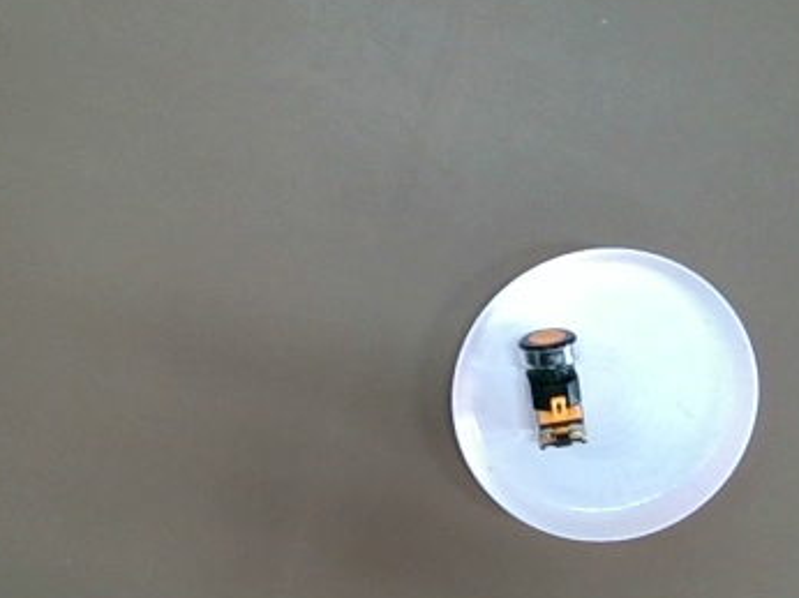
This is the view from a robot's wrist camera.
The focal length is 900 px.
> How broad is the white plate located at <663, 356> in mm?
185
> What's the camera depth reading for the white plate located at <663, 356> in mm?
555
